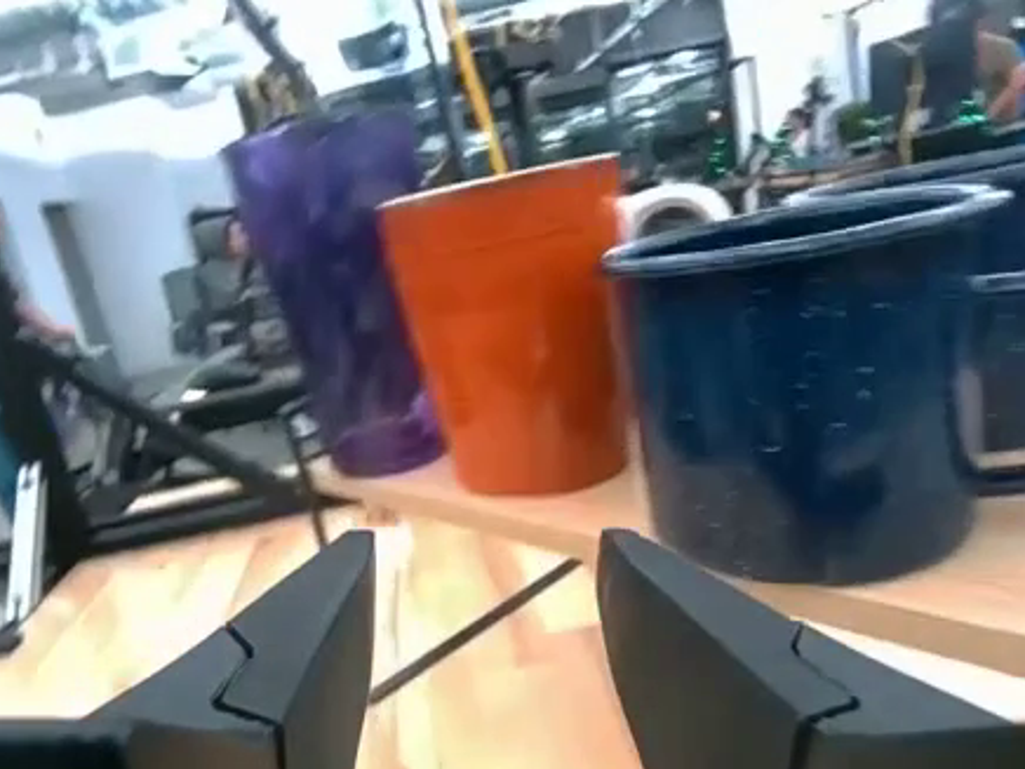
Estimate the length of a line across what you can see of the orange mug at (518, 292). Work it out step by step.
True size: about 12.1 cm
Edge pixels: (494, 176), (561, 492)
Apparent size = sqrt((561 - 494)^2 + (492 - 176)^2) = 323 px
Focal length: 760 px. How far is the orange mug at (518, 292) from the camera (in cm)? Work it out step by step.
Distance = focal length * true size / apparent size = 760 * 12.1 / 323 = 28.5 cm
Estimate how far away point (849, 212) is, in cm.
23.5
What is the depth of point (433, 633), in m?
0.51
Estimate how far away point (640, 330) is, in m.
0.20
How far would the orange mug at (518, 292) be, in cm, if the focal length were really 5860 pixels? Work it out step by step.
Distance = focal length * true size / apparent size = 5860 * 12.1 / 323 = 219.5 cm
